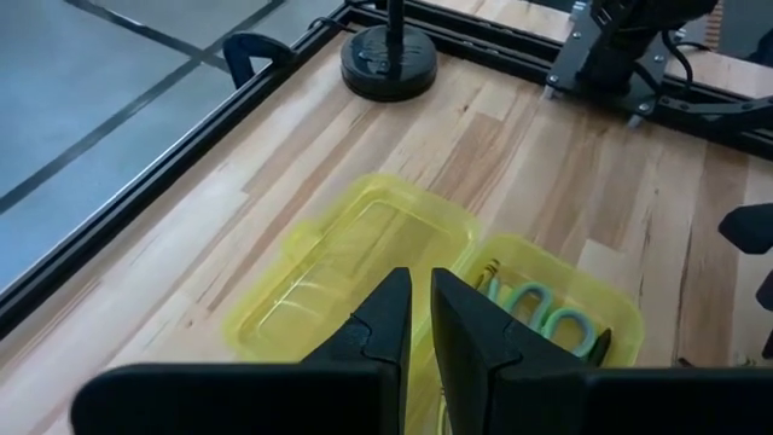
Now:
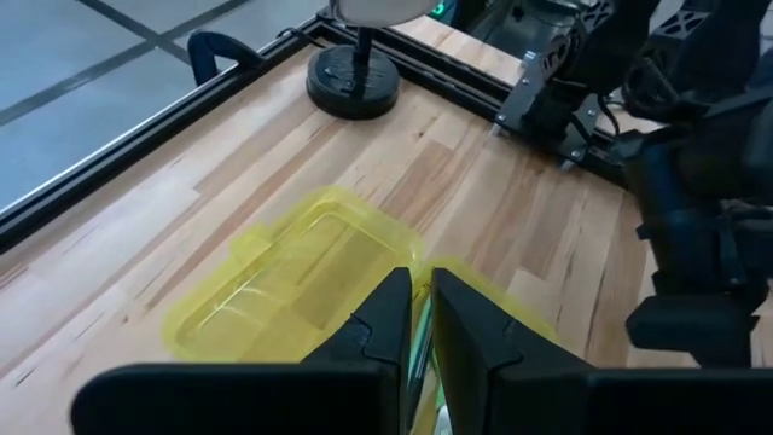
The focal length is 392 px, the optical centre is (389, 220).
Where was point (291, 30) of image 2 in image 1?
[321, 20]
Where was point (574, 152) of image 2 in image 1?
[642, 106]
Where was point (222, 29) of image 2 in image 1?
[258, 30]
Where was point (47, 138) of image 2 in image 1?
[117, 161]
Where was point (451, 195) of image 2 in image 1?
[504, 168]
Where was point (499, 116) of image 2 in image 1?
[550, 77]
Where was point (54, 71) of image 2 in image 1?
[117, 99]
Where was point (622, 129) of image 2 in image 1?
[696, 72]
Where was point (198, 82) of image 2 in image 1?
[237, 86]
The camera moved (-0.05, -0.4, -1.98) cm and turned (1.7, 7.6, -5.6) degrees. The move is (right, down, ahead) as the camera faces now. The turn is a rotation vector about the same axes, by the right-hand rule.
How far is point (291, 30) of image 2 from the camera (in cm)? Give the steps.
In image 1: (321, 20)
Lens distortion: small
Without the rotation = (321, 20) rotated by (-1.7, -7.6, 5.6) degrees = (287, 21)
Shift in y = 21 - 30 = -9 px, too small to triangulate
Depth ≈ 56.7 cm
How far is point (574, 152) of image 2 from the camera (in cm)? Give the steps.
In image 1: (642, 106)
Lens distortion: small
Without the rotation = (642, 106) rotated by (-1.7, -7.6, 5.6) degrees = (581, 147)
Shift in x = 581 - 574 = 7 px, too small to triangulate
Depth ≈ 51.3 cm
